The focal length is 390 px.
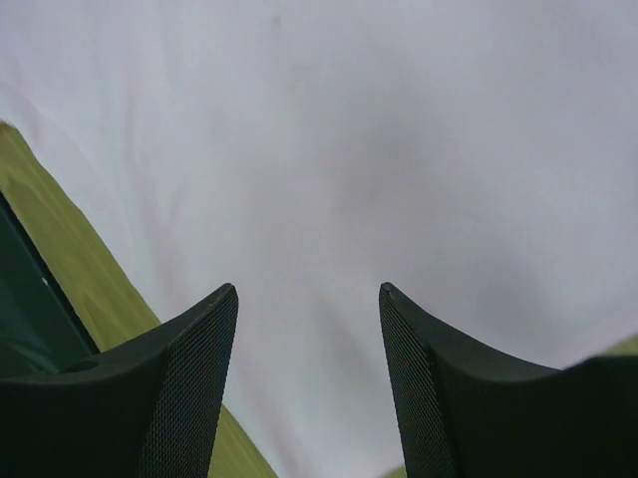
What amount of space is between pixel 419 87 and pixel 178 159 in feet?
0.52

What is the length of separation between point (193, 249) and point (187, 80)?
11.0 centimetres

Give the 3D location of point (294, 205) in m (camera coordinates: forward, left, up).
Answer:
(0.242, 0.017, 0.022)

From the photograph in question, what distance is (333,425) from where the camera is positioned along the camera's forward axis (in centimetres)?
26.2

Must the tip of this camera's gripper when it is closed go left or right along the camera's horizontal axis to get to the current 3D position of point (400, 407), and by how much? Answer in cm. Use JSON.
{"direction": "right", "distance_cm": 2.9}

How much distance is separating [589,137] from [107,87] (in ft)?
0.96

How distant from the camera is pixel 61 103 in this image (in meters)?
0.27

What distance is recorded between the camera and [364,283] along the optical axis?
9.40 inches

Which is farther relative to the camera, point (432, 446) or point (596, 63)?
point (596, 63)

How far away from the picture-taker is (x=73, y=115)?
0.27 metres

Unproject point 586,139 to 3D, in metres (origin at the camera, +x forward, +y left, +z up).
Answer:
(0.195, -0.134, 0.051)

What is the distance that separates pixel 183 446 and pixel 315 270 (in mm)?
159

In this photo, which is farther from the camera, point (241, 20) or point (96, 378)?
point (241, 20)

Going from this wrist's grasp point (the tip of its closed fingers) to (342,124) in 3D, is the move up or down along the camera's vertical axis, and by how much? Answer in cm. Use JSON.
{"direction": "up", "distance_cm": 8.7}

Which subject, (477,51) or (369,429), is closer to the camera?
(477,51)

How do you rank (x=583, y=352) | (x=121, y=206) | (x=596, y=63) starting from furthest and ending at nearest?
(x=121, y=206)
(x=583, y=352)
(x=596, y=63)

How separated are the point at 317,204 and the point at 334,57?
84mm

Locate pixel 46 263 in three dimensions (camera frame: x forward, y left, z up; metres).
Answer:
(0.305, 0.217, -0.018)

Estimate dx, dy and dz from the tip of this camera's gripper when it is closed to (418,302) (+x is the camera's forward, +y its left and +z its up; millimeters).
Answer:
(83, -63, -17)

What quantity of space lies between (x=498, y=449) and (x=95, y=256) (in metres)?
0.31

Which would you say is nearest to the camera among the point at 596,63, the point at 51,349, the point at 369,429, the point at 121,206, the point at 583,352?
the point at 596,63

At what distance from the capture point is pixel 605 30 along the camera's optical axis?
185 millimetres

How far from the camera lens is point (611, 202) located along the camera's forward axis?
197 millimetres

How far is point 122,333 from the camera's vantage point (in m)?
0.30

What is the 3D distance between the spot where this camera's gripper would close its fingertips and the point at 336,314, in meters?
0.10

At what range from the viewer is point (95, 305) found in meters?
0.30

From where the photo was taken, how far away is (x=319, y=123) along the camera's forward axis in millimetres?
229
